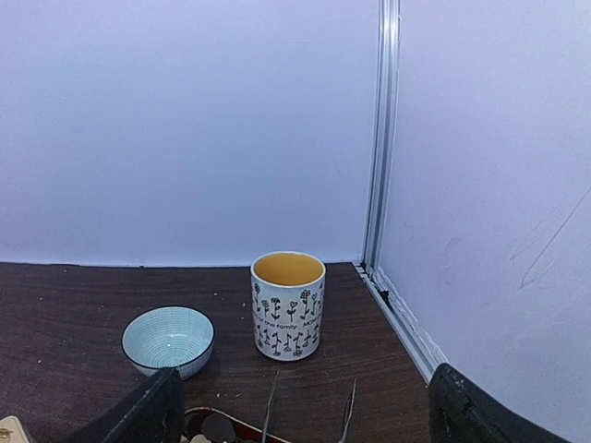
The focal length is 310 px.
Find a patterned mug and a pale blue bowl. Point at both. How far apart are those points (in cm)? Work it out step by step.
Patterned mug: pixel (287, 305), depth ~ 33.5 cm
Pale blue bowl: pixel (168, 341), depth ~ 36.0 cm
Offset in the image plane ~ 16.8 cm
Depth offset = 36.0 - 33.5 = 2.5 cm
Distance = sqrt(offset in the image plane**2 + depth offset**2) = sqrt(16.8**2 + 2.5**2) = 17.0 cm
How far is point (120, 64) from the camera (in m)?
0.478
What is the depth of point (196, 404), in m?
0.294
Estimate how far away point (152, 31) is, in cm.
46.9
